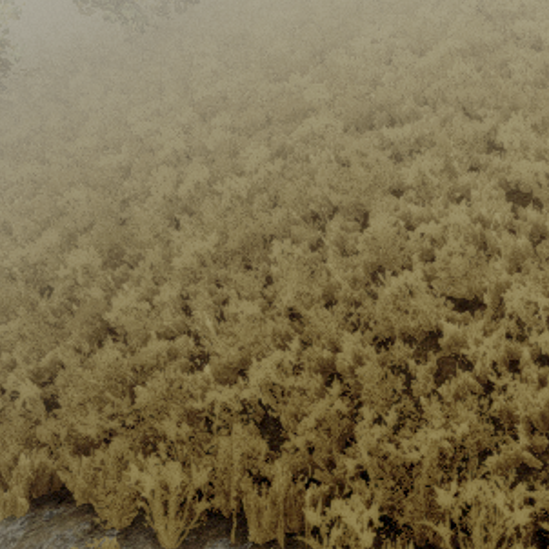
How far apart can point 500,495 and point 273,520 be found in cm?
185

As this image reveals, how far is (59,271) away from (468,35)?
7.44m

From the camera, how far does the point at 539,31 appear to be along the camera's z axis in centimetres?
917

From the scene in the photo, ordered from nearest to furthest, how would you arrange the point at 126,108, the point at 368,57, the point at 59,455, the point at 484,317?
the point at 484,317 → the point at 59,455 → the point at 368,57 → the point at 126,108

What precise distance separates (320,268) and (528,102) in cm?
367

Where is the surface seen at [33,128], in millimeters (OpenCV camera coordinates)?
(-6124, -3938, 16476)

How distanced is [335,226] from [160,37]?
1436 centimetres

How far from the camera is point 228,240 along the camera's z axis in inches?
300

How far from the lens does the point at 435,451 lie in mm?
4392

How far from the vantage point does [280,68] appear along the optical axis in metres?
12.0

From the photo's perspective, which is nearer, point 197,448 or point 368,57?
point 197,448

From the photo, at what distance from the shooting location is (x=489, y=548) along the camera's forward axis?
380 centimetres

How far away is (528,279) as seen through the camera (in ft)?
17.2

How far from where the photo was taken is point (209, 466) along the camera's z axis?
5192 millimetres

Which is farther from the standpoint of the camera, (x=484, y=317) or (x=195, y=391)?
(x=195, y=391)

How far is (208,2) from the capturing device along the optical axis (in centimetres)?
2148

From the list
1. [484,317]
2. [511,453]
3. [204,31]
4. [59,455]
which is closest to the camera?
[511,453]

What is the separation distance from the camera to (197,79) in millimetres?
13584

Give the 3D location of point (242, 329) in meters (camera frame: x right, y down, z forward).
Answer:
(-0.28, 0.56, 6.38)

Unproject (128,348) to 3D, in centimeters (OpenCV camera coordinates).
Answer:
(-167, 84, 755)

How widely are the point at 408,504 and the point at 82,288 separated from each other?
20.8 feet

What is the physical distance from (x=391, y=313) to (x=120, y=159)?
809 cm

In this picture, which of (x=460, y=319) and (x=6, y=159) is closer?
(x=460, y=319)
